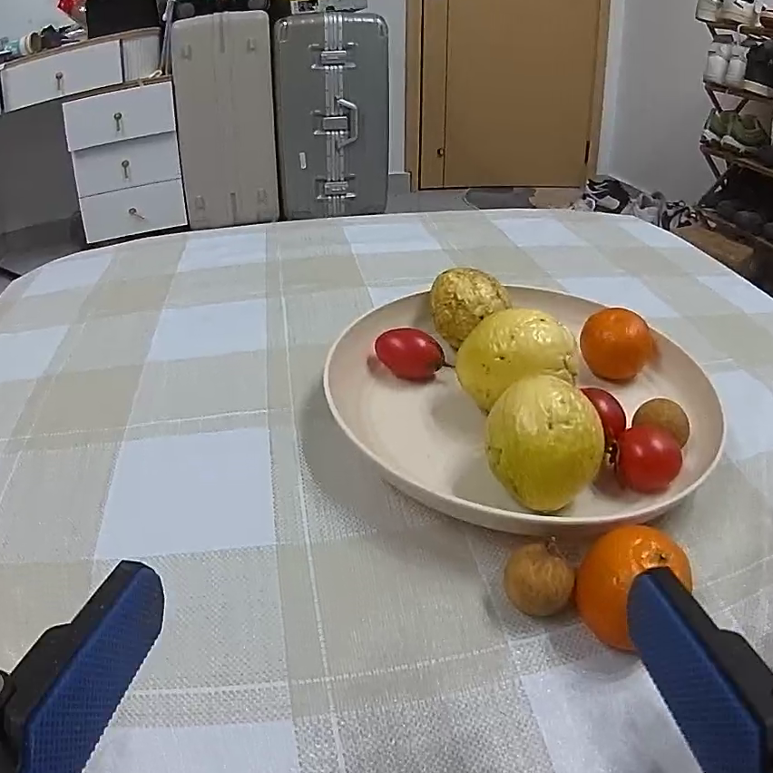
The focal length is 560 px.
need width of the pale guava seen at x=542, y=435
Give it in cm. Round it. Answer in a sentence. That'd be about 6 cm.
What's the as-the-crow-flies distance from the plate seen at x=420, y=435 to the pale guava seen at x=542, y=435? Give it in cm. Round it. Tell me briefly. roughly 9 cm
Which one is more in the foreground, the plate seen at x=420, y=435 or the pale guava seen at x=542, y=435? Answer in a sentence. The nearer one is the pale guava.
